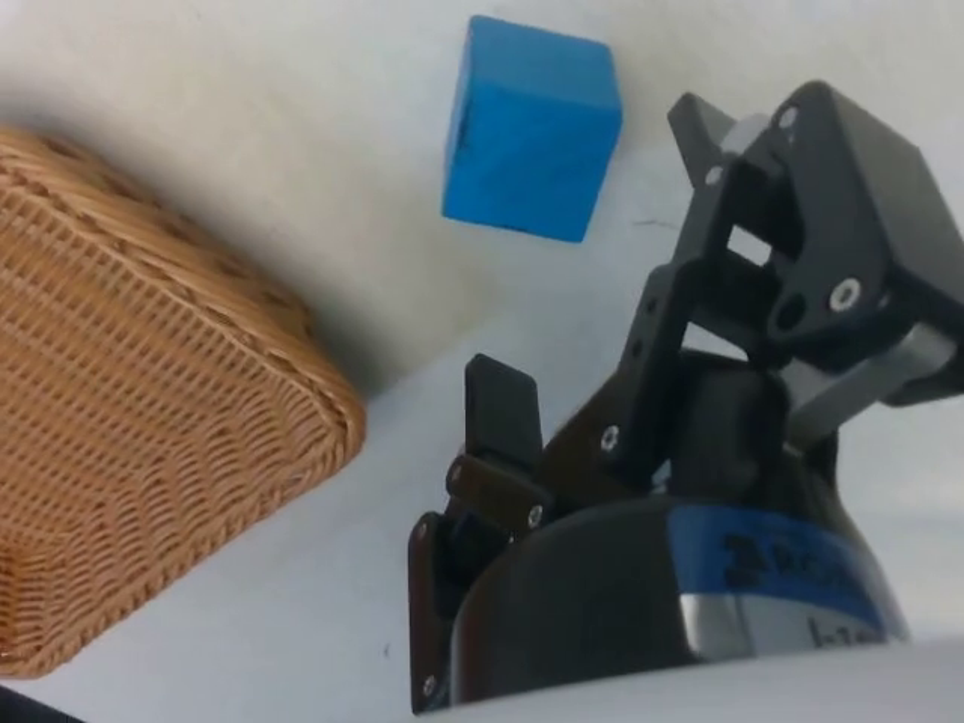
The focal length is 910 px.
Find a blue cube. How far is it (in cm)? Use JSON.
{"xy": [532, 127], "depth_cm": 28.0}
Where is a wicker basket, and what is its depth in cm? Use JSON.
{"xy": [136, 378], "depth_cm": 40.0}
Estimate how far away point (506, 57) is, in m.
0.287
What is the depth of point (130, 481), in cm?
45.0
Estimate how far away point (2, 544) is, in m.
0.483
